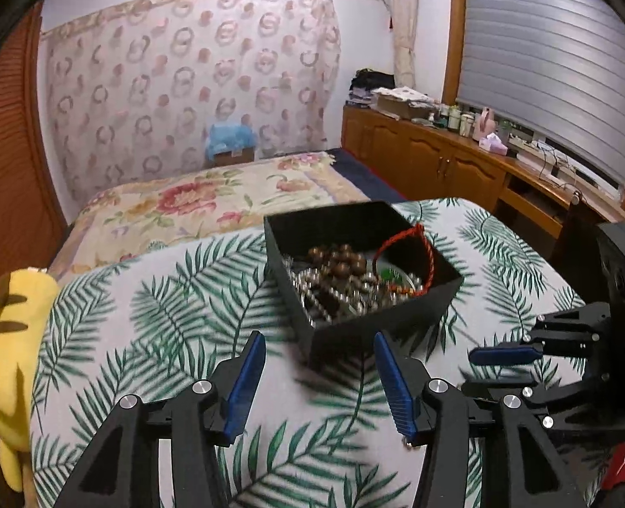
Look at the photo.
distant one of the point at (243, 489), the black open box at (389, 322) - the black open box at (389, 322)
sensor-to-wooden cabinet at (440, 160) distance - 132.6 cm
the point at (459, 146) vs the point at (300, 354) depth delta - 99.5 cm
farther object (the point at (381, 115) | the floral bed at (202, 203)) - the point at (381, 115)
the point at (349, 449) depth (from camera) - 13.0 cm
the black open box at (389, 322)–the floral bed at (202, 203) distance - 96.5 cm
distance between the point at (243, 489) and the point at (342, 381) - 10.4 cm
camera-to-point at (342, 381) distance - 17.0 cm
